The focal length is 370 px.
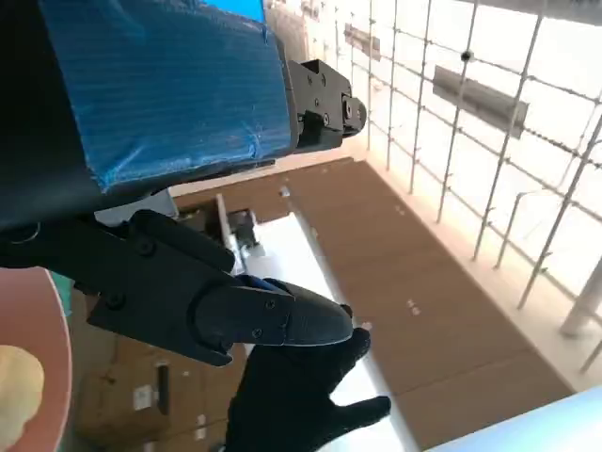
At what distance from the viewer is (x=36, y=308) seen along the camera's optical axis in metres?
0.32

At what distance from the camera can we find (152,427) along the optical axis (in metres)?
1.82

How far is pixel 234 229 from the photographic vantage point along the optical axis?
10.391ft

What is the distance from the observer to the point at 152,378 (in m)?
1.91

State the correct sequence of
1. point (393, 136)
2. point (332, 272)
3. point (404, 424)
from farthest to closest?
point (393, 136) > point (332, 272) > point (404, 424)

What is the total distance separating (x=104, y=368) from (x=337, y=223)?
6.505ft

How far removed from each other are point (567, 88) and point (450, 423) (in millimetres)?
2082

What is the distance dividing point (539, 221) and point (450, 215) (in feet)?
2.49

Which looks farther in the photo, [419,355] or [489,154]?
[489,154]

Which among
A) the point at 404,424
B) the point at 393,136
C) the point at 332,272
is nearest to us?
the point at 404,424

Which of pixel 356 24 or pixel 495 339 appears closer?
pixel 495 339

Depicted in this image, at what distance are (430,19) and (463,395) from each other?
3.02 meters

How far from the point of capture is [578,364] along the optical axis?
2.08 metres

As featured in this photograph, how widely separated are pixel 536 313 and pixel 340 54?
12.165 feet

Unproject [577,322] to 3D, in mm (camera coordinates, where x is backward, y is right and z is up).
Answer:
(-2229, 1693, -575)

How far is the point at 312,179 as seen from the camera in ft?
12.39

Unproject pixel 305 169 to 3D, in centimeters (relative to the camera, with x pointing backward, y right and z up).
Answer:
(-395.0, 5.8, 62.3)

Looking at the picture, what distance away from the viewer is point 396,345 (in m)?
2.16

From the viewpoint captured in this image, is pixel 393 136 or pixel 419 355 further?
pixel 393 136

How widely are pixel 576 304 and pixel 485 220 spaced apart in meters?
0.91

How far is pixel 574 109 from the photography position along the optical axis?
2.25 metres

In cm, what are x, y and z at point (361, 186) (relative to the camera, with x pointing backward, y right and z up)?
(-357.2, 59.8, 40.0)

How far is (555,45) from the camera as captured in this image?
2271mm
